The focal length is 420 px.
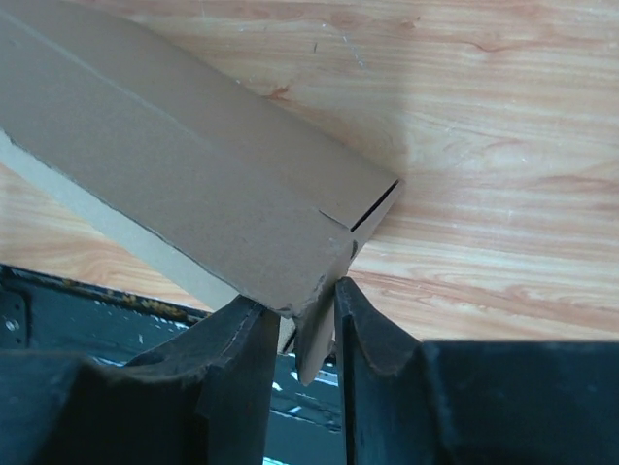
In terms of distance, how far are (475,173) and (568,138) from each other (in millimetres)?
66

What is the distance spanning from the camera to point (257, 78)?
0.341 meters

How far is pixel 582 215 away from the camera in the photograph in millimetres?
294

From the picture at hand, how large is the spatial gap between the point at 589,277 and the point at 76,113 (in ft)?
1.115

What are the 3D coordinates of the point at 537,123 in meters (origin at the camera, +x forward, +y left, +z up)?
(0.291, -0.163, 0.078)

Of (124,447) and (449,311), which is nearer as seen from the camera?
(124,447)

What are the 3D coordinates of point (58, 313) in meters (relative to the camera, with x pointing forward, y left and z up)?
(0.452, 0.268, -0.087)

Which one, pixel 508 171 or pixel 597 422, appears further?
pixel 508 171

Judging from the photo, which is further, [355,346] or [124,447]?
[355,346]

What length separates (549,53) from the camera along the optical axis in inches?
11.02

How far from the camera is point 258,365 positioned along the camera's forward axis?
0.345ft

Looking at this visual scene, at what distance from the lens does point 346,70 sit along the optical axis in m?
0.320

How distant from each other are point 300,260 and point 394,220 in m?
0.206

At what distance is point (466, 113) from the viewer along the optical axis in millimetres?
303

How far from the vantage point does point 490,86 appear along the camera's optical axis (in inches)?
11.59

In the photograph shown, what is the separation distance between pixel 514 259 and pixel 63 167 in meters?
0.297

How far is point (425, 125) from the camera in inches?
12.30
